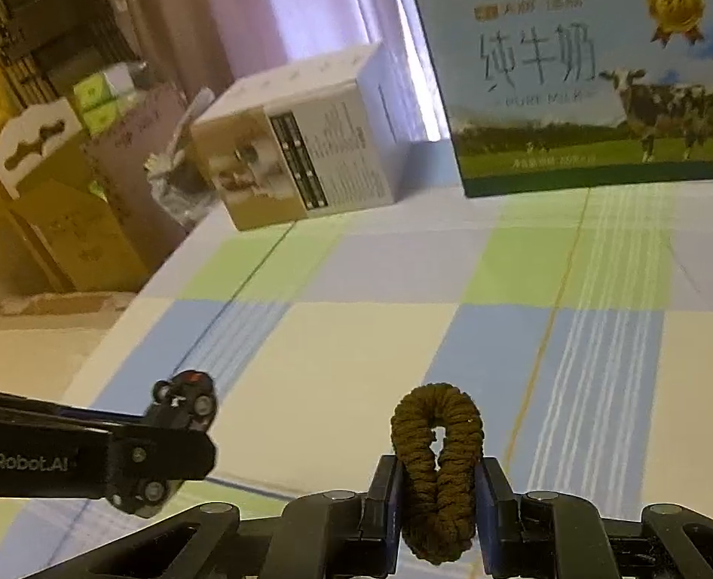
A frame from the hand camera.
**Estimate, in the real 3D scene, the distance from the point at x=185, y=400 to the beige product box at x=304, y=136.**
35.2cm

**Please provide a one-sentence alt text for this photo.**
A black robotic gripper holds a brown braided loop above a checked cloth, with boxes in the background.

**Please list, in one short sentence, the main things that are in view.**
In view are a black gripper, a brown braided loop, part of another black robotic device, a checked cloth, a milk carton box, a white and brown box, and some further boxes and a curtain in the background.

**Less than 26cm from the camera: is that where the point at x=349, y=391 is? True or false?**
false

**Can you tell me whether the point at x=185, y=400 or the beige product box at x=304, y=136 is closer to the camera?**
the point at x=185, y=400

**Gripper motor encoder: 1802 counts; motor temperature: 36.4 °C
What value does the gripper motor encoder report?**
The gripper motor encoder reports 1802 counts.

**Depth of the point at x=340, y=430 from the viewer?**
34.7cm

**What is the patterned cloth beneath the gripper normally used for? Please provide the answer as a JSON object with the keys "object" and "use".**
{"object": "checked cloth", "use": "covering and protecting a surface such as a table"}

